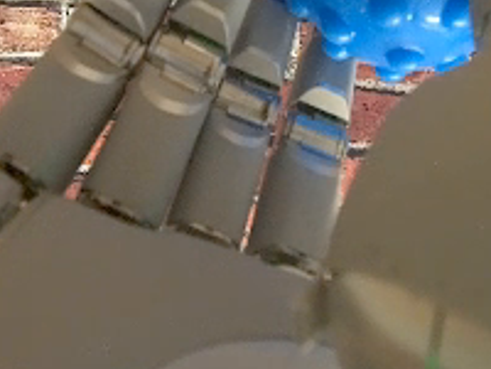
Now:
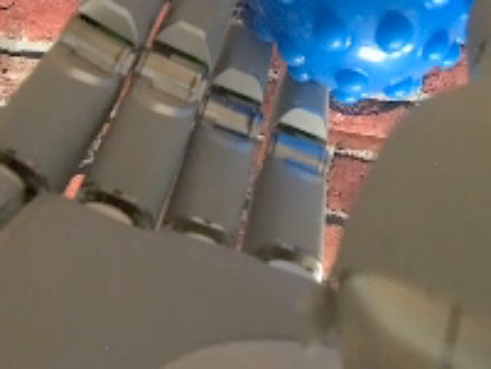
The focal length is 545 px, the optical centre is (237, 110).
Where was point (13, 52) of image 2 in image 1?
[10, 3]
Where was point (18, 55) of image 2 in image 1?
[15, 5]
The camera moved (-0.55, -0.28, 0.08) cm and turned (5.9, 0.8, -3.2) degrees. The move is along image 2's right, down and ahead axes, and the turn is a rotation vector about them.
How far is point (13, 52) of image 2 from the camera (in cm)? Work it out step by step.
Same point in image 1: (10, 3)
Lens distortion: small, but non-square pixels can throw off triangulation
Depth ≈ 61.0 cm
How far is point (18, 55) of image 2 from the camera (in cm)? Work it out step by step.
Same point in image 1: (15, 5)
Lens distortion: small, but non-square pixels can throw off triangulation
Depth ≈ 61.0 cm
